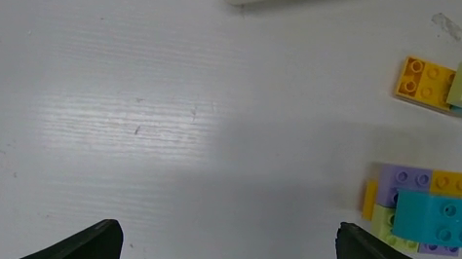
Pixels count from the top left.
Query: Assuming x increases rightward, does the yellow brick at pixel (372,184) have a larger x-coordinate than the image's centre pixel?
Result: yes
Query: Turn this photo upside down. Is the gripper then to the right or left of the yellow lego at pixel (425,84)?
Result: right
